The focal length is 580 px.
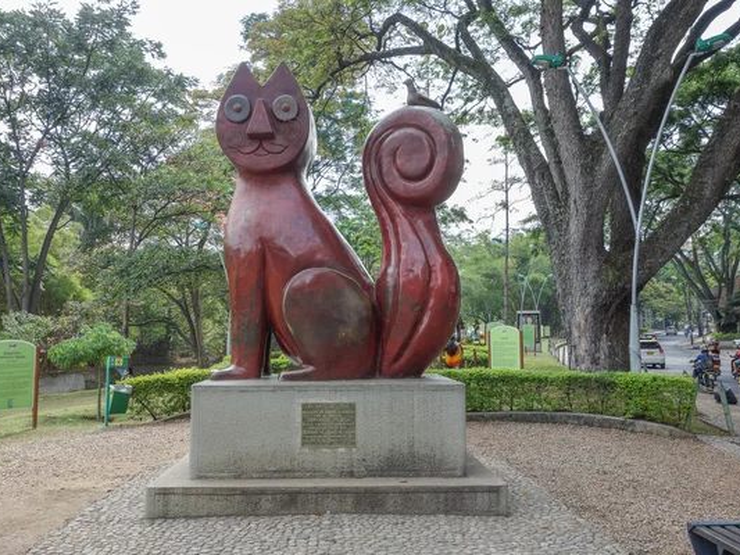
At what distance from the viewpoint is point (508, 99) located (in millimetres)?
12448

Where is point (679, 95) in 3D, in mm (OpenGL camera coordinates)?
(8107, 4786, -15332)

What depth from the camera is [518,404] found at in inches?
425

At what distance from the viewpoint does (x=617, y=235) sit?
39.4 feet

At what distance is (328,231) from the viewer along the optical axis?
552 cm

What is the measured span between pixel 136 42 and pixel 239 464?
1950 cm

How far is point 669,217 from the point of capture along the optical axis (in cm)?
1089

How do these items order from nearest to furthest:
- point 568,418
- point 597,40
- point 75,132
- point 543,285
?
point 568,418
point 597,40
point 75,132
point 543,285

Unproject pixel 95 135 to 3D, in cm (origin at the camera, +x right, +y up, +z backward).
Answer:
(-948, 491, -1955)

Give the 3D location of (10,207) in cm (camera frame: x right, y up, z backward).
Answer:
(-1228, 239, -1928)

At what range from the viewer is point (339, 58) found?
1310cm

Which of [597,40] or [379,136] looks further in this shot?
[597,40]

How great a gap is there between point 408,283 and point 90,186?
17.6 m

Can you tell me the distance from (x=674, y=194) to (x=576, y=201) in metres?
7.99

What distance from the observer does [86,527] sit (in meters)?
4.40

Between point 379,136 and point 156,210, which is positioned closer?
point 379,136

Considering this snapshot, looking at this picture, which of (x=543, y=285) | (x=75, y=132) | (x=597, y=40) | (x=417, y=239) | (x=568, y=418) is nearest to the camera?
(x=417, y=239)

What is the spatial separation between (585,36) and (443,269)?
1040 cm

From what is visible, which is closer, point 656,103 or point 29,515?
point 29,515

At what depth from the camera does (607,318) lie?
11.1 meters

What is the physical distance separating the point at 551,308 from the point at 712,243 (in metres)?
24.8

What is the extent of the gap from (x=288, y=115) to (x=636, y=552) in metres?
4.57

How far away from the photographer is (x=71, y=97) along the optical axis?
1931cm
